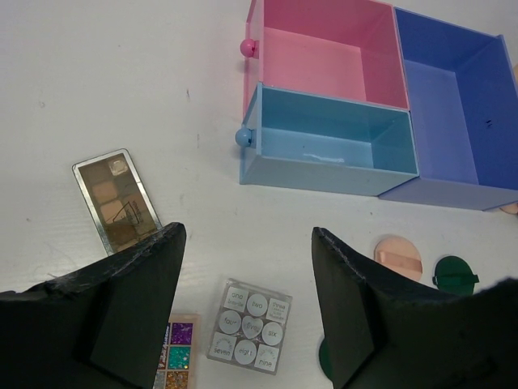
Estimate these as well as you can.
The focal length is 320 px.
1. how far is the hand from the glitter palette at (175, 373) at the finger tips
My estimate: 18.6 centimetres.
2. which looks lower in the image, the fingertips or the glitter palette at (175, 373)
The glitter palette at (175, 373) is lower in the image.
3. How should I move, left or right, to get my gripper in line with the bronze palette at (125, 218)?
The answer is left.
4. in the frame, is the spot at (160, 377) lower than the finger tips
Yes.
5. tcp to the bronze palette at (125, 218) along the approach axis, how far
Something like 8.7 centimetres.
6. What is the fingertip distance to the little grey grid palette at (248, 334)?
Around 17.1 centimetres, I'd say.
